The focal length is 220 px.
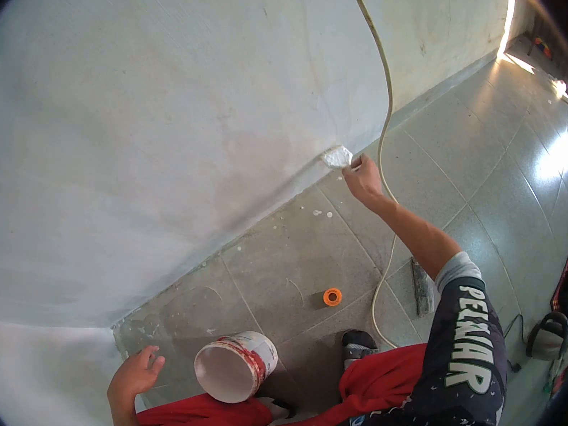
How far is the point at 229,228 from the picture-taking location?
2.148 ft

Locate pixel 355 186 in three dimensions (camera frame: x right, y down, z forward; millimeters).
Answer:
(152, -57, 450)

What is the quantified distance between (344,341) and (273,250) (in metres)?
0.354

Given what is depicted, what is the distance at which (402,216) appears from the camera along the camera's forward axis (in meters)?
0.366

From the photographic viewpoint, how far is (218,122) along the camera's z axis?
1.080 ft

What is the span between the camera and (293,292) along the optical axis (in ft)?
2.081

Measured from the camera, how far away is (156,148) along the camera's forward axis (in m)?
0.294

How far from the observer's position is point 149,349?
0.337 metres

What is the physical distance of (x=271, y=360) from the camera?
524 mm

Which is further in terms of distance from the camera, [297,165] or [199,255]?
[199,255]

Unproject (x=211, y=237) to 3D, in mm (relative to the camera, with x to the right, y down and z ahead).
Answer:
(-217, 74, 630)

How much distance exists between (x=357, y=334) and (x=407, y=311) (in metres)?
0.167

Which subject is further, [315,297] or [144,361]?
[315,297]

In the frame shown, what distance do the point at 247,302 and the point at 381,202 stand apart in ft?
1.643

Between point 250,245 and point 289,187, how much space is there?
23.2 cm

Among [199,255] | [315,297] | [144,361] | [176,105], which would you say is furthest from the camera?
[199,255]

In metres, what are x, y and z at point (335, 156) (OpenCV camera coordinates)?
(0.135, -0.147, 0.552)

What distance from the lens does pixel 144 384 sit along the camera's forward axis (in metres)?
0.244

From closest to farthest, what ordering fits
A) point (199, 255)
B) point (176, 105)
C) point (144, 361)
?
point (176, 105) < point (144, 361) < point (199, 255)

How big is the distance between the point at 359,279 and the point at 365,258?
0.065 metres

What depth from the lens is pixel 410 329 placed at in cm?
50.6

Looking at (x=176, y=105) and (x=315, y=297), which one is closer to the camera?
(x=176, y=105)

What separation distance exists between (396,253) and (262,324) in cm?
46.0
